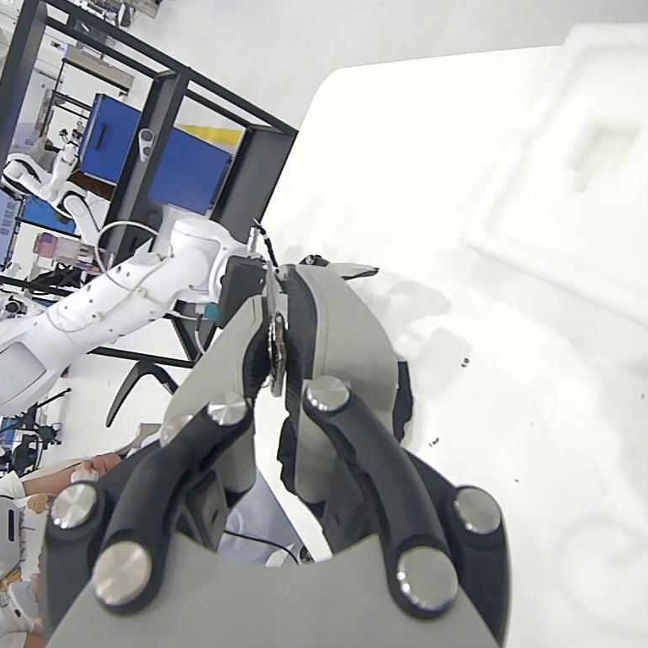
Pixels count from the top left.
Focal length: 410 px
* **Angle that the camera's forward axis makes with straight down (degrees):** 49
